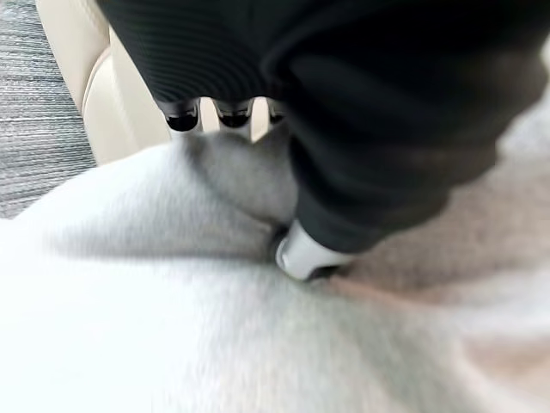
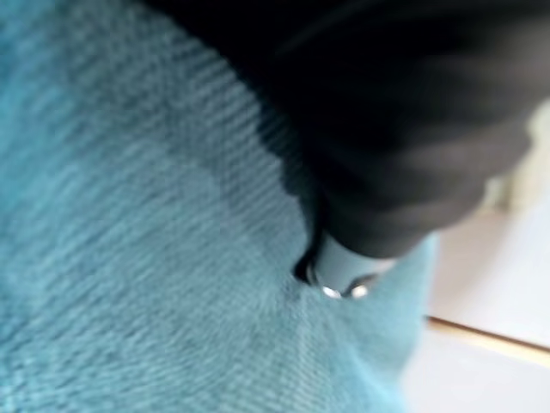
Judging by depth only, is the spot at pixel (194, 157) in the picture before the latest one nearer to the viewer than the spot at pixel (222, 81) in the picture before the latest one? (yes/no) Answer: No.
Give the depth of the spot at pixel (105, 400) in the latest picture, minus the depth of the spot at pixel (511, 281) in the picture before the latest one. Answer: -3.4cm.
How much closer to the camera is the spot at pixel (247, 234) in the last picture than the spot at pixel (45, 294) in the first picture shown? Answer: 2.6cm.
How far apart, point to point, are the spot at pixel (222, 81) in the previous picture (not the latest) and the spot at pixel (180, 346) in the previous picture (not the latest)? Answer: 8.5cm.
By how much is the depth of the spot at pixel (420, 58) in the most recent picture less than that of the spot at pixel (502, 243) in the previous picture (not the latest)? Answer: 5.7cm.
